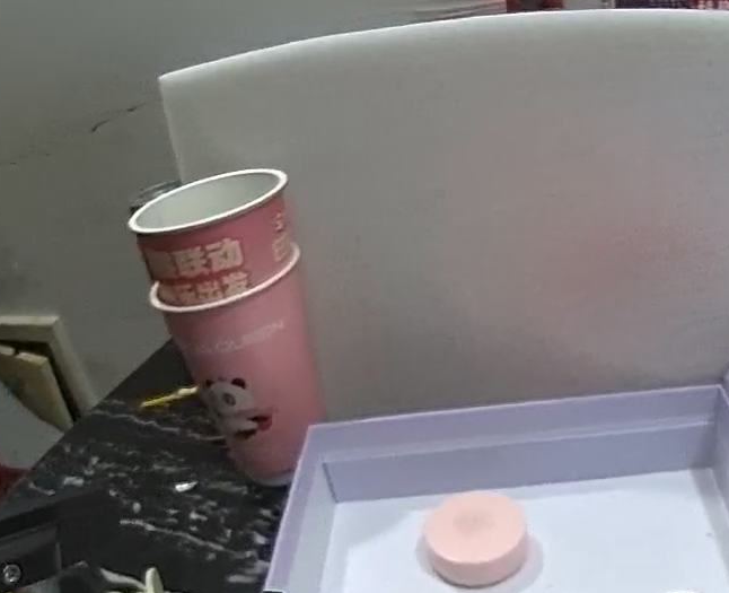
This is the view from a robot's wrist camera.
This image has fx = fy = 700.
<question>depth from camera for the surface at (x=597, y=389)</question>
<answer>35.3 centimetres or so.</answer>
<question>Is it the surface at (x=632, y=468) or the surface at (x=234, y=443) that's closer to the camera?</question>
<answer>The surface at (x=632, y=468) sits closer.</answer>
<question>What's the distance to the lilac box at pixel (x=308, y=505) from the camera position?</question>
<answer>About 34.1 centimetres from the camera.</answer>
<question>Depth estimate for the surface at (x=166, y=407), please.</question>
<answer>Depth: 53.3 centimetres.</answer>
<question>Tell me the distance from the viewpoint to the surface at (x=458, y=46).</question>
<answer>Roughly 30.7 centimetres from the viewpoint.</answer>
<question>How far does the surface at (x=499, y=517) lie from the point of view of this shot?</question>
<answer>It's roughly 32.0 centimetres from the lens.</answer>
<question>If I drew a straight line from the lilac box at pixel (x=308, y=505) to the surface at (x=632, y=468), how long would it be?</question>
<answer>Somewhere around 17.5 centimetres.</answer>
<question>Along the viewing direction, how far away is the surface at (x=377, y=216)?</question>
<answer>Estimated at 37.0 centimetres.</answer>
